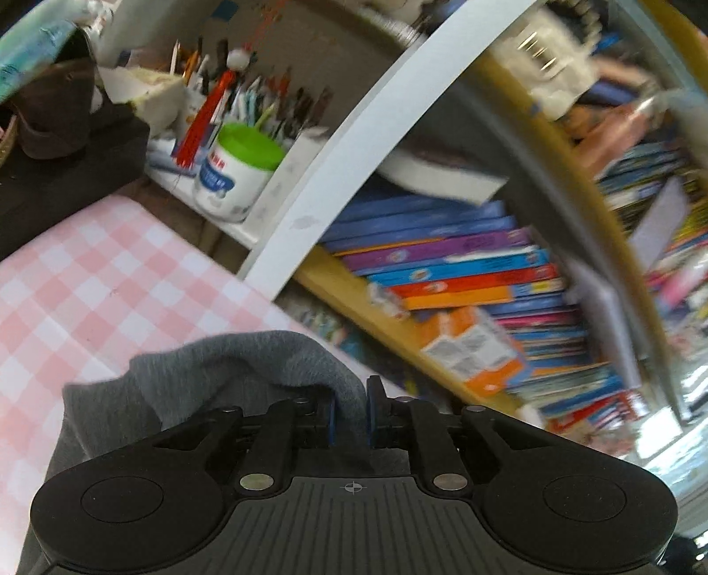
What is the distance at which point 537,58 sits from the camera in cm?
19.3

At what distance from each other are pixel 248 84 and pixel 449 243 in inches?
14.00

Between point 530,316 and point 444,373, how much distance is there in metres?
0.149

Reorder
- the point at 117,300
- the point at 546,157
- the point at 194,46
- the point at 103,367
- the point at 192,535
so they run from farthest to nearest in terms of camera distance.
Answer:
1. the point at 194,46
2. the point at 546,157
3. the point at 117,300
4. the point at 103,367
5. the point at 192,535

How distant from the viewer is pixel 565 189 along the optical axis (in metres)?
0.326

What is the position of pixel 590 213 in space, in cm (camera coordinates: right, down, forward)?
(27.8, -10.9, 30.8)

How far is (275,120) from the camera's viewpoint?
39.2 centimetres

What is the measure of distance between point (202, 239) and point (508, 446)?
15.61 inches

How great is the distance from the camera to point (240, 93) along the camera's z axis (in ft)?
1.208

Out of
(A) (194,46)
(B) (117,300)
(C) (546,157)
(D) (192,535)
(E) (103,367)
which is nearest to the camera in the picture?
(D) (192,535)

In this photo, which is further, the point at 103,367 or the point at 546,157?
the point at 546,157

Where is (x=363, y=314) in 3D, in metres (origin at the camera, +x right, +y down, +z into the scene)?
(0.010, 0.010, 0.375)

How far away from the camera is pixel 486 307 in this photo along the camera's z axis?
1.379 ft

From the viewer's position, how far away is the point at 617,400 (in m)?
0.518

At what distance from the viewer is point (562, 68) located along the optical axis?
19.3 centimetres

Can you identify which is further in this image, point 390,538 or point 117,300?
point 117,300

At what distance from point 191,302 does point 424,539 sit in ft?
0.935

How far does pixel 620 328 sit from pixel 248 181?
1.530ft

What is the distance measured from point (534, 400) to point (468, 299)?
0.259 meters

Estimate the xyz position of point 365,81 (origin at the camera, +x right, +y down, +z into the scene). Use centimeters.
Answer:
(1.7, -34.2, 42.0)

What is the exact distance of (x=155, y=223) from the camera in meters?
0.297

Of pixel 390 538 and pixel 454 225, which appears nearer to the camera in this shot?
pixel 390 538

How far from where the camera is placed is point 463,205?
1.166 feet
